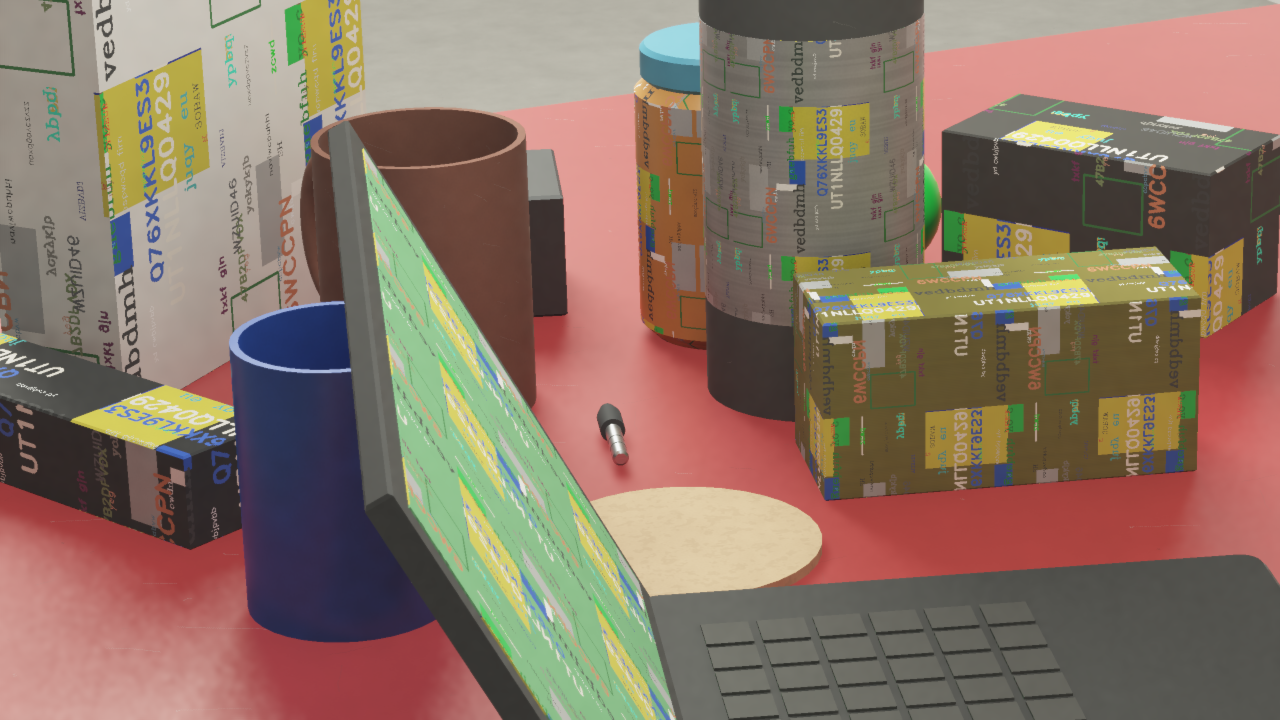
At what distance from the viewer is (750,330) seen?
4.656 feet

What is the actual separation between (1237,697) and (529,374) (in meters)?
0.385

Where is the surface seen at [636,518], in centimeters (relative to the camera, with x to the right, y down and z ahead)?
(-0.1, 5.8, 132.6)

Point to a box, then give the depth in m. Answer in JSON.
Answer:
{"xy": [995, 372], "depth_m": 1.338}

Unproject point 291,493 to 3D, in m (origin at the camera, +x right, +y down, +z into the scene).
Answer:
(-0.118, 0.045, 1.224)

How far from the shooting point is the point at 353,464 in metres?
1.218

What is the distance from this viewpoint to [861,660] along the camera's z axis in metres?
1.186

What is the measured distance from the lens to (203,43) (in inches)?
57.39

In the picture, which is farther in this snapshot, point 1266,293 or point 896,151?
point 1266,293

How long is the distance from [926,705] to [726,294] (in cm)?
30.9

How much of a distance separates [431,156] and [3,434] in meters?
0.212

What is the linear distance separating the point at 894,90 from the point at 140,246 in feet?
1.003

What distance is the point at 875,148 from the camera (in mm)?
1390

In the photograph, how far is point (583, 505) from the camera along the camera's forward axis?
120.1 centimetres

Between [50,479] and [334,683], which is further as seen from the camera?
[50,479]

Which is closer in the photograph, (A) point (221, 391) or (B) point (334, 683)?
(B) point (334, 683)

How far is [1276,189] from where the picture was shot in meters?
1.530

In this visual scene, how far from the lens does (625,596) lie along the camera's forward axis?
1176mm
